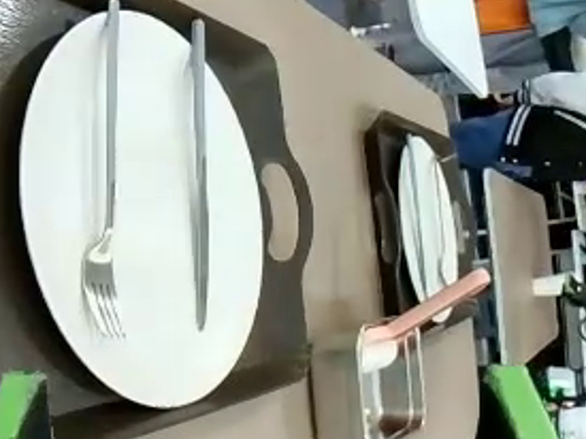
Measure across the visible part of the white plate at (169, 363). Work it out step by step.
Actual size ~ 25.5 cm
Edges: (102, 14), (181, 406)
Size in pixels = sqrt((181 - 102)**2 + (406 - 14)**2) = 400 px
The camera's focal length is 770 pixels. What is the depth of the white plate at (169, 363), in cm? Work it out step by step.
Distance from the camera = focal length * actual size / size in pixels = 770 * 25.5 / 400 = 49.1 cm
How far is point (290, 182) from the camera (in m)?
0.718
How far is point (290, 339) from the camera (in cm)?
65.7
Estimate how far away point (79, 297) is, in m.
0.427
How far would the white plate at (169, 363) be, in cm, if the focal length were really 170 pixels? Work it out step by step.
Distance from the camera = focal length * actual size / size in pixels = 170 * 25.5 / 400 = 10.8 cm
